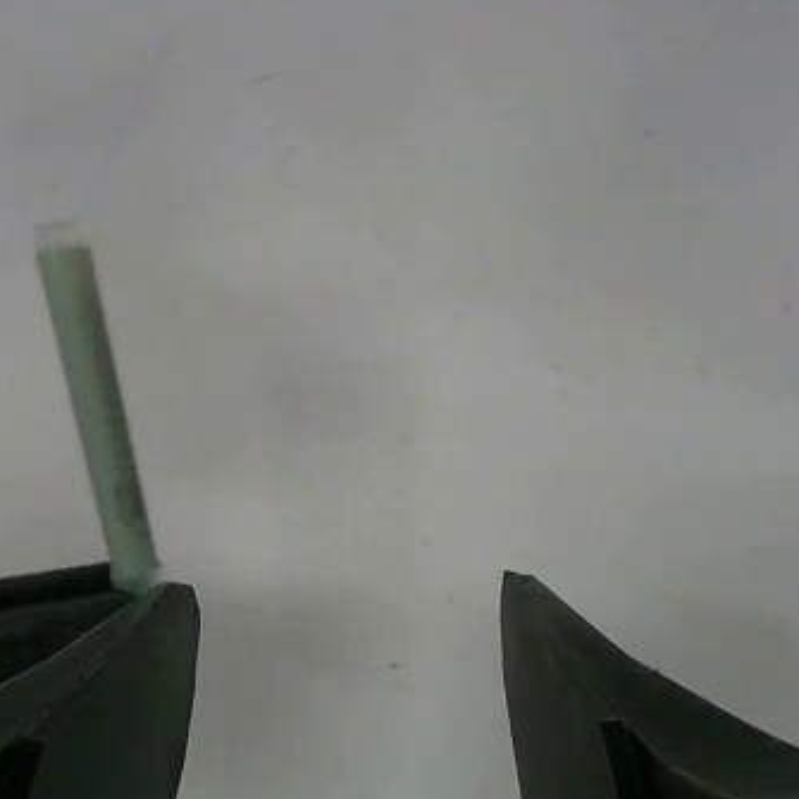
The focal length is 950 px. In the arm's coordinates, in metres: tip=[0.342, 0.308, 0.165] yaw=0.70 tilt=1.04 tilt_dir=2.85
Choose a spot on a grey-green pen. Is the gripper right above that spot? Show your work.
Grey-green pen: at (67, 265)
Where the gripper would land: (715, 519)
Error right in the image ≈ -0.078 m
Error up in the image ≈ 0.060 m
Image right, in the arm's axes = (cos(yaw), sin(yaw)) = (cos(0.70), sin(0.70)) = (0.765, 0.644)
Image up, in the arm's axes = (-sin(yaw), cos(yaw)) = (-0.644, 0.765)
Move = error right × image right + error up × image up = -0.078 × (0.765, 0.644) + 0.060 × (-0.644, 0.765) = (-0.098, -0.004) m
Goal = tip + move = (0.342, 0.308) + (-0.098, -0.004) = (0.244, 0.304) m
Distance to move = √((-0.098)² + (-0.004)²) = 0.098 m
Lined up (within 0.02 m)? 0.098 ≥ 0.02, so no
